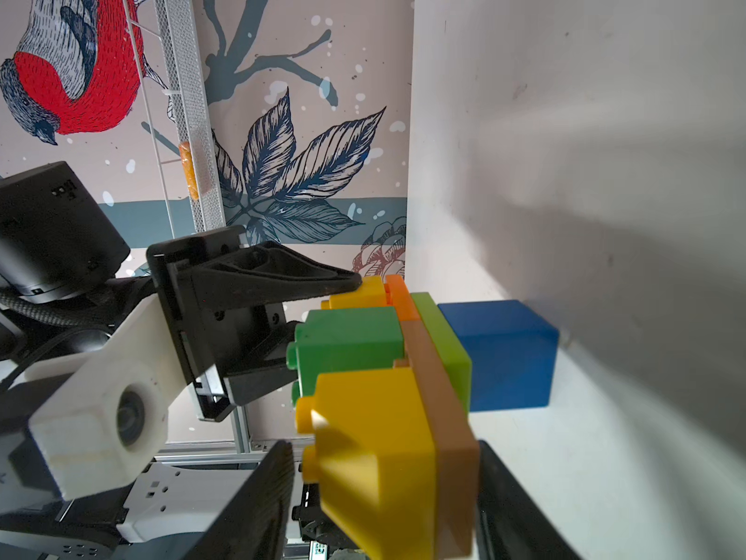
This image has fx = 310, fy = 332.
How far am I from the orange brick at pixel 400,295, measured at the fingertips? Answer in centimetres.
The gap is 6.2 cm.
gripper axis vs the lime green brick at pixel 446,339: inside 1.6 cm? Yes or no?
no
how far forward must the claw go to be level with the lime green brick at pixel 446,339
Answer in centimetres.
Roughly 2.4 cm ahead of the tips.
